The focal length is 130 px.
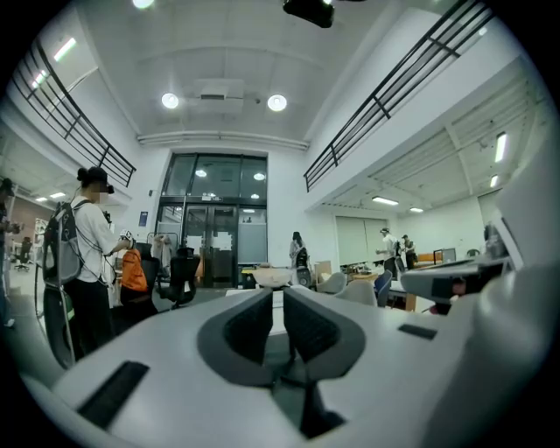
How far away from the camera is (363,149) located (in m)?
1.871

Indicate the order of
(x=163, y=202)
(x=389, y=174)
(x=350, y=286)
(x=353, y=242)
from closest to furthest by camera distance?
(x=350, y=286), (x=389, y=174), (x=163, y=202), (x=353, y=242)

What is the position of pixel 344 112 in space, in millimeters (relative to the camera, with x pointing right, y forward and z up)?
(1562, 2382, 2632)

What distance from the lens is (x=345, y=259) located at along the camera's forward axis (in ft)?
13.698

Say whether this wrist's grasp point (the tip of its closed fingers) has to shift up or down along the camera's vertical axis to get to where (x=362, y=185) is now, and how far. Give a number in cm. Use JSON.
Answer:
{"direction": "up", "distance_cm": 96.0}

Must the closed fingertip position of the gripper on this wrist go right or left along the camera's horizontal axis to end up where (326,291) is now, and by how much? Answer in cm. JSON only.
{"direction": "right", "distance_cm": 63.2}

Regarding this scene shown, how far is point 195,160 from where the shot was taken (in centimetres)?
390.3

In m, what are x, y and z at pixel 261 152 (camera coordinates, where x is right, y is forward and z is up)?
(-0.597, 4.299, 2.495)

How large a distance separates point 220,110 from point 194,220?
3.420 meters

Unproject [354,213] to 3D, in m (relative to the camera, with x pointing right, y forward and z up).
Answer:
(2.875, 4.549, 0.361)

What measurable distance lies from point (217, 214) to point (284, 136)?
3.504 metres

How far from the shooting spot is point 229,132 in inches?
139.83

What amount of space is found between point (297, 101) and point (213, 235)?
4.799 metres

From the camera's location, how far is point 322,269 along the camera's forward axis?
12.054 ft

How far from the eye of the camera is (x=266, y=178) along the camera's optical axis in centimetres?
427.6

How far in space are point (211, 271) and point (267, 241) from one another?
1822 millimetres

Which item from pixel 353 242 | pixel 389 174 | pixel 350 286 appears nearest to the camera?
pixel 350 286

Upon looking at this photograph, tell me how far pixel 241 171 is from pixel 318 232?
10.634 feet

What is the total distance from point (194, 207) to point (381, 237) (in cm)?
711.6

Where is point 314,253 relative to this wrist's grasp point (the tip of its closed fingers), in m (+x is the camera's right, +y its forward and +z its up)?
(1.088, 3.743, -0.848)

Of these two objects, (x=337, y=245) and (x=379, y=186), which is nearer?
(x=379, y=186)

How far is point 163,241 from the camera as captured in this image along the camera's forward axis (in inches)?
109.14

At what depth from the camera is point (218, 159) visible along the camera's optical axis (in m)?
4.170

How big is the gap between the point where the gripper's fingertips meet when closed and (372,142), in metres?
2.578

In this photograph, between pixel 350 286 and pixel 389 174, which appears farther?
pixel 389 174

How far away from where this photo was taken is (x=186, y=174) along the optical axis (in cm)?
379.3

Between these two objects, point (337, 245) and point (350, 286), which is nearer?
point (350, 286)
